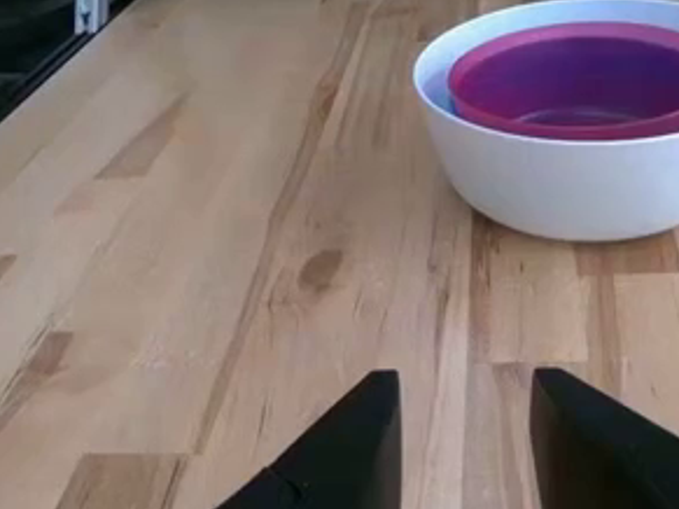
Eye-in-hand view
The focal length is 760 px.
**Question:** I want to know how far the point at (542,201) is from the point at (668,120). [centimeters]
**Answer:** About 5.7 centimeters.

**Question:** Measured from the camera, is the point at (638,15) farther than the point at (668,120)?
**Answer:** Yes.

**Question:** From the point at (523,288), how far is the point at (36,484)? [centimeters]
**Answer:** About 19.5 centimeters.

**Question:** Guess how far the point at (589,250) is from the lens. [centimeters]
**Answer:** About 31.8 centimeters.

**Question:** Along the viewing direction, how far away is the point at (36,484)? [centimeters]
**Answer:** About 26.4 centimeters.

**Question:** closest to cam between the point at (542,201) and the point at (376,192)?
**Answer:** The point at (542,201).

